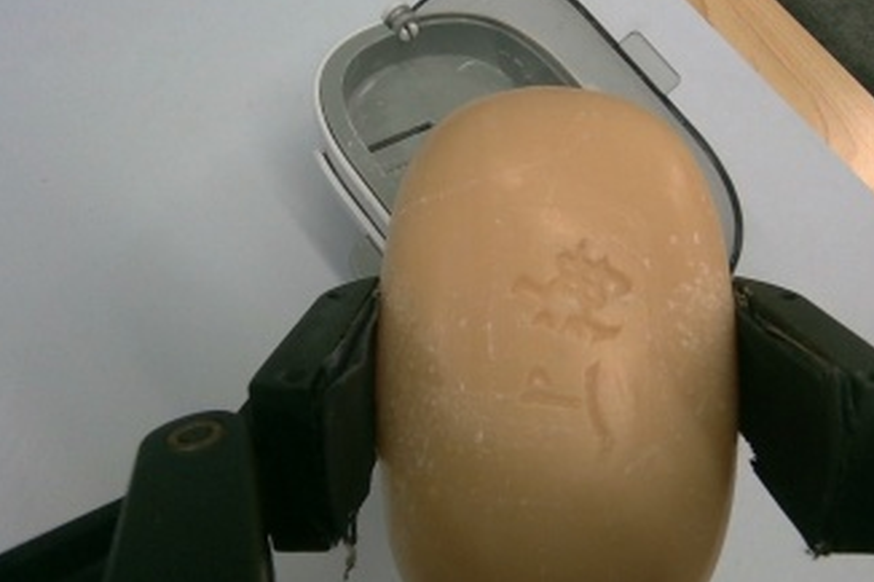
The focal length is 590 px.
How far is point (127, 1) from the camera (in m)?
0.214
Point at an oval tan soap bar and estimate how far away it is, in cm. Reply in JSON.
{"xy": [556, 374], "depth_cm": 7.6}
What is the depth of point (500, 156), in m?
0.085
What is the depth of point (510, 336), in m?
0.077
